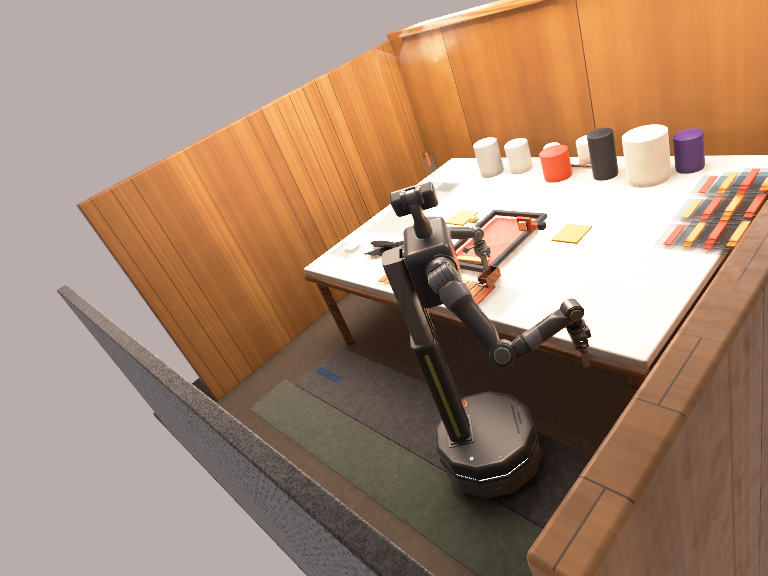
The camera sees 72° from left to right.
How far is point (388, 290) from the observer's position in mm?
3231

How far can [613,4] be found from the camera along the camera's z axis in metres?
3.334

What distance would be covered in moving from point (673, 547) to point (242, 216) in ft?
12.525

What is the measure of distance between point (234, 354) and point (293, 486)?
3105mm

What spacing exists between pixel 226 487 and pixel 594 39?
12.186ft

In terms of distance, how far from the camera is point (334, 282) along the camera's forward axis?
368.8 cm

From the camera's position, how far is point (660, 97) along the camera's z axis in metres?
3.467

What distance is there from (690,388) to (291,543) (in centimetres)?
190.5

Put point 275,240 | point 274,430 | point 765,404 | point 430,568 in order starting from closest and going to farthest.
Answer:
point 765,404
point 430,568
point 274,430
point 275,240

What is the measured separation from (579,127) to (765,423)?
3.472 metres

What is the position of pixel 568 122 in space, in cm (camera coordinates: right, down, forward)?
(140.8, -126.3, 403.5)

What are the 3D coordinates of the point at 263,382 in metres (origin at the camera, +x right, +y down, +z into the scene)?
(-0.969, 0.760, 4.253)

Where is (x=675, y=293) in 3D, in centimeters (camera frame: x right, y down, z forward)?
(129.1, 2.4, 234.1)

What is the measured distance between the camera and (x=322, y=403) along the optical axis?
148.29 inches

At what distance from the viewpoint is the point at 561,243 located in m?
2.990

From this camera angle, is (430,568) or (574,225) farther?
(574,225)

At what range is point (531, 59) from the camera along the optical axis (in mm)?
3941

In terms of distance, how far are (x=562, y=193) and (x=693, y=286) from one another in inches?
51.45

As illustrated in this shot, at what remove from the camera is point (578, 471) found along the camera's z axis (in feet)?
8.622

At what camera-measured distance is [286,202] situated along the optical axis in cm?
433.9

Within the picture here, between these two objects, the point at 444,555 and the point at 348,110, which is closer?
the point at 444,555

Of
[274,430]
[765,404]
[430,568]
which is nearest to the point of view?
[765,404]

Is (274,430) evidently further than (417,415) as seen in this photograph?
Yes
